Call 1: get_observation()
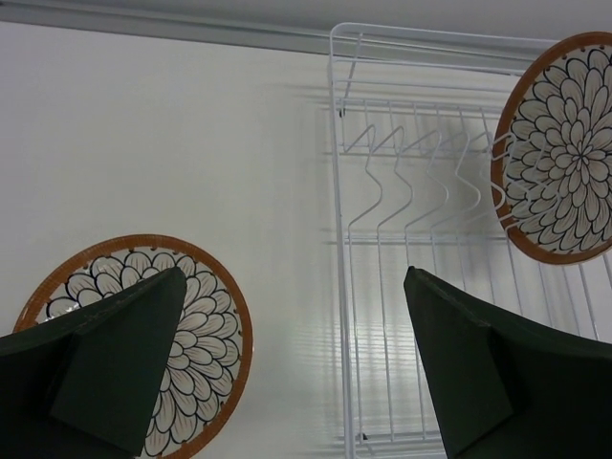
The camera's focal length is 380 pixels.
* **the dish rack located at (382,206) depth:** 43.3 centimeters
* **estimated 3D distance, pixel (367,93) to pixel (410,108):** 5.9 centimeters
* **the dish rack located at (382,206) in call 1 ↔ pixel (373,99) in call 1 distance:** 14.6 centimeters
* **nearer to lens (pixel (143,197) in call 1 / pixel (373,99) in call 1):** pixel (143,197) in call 1
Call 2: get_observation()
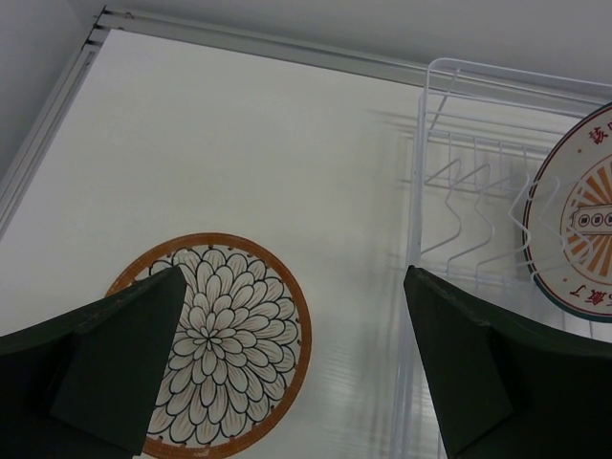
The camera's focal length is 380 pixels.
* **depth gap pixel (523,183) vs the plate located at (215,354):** 9.2 centimeters
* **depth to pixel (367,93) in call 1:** 48.1 centimeters
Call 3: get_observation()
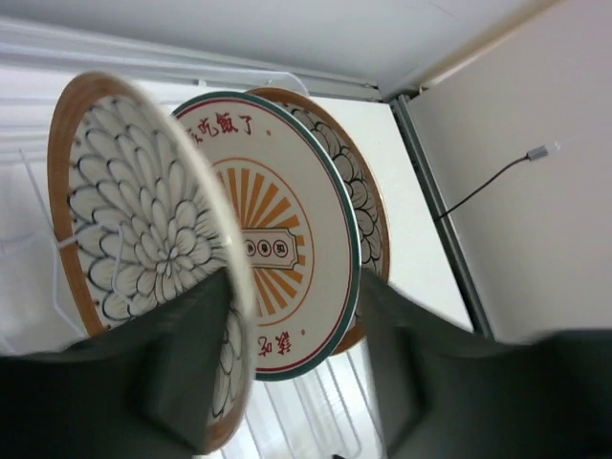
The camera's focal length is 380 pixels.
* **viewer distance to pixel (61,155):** 21.7 centimeters
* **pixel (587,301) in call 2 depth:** 32.7 centimeters
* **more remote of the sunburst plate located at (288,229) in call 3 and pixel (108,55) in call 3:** pixel (108,55) in call 3
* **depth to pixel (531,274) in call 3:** 79.3 centimeters
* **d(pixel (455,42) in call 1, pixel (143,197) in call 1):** 47.1 centimeters
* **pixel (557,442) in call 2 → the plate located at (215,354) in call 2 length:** 34.1 centimeters
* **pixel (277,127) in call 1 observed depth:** 45.0 centimeters
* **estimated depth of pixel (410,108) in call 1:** 48.2 centimeters
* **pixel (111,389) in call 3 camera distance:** 6.0 centimeters
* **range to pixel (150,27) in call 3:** 40.0 centimeters
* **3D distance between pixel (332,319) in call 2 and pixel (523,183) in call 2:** 29.1 centimeters
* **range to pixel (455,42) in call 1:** 53.2 centimeters
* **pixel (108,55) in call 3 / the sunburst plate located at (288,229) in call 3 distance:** 27.0 centimeters
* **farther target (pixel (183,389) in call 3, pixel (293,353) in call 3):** pixel (293,353) in call 3
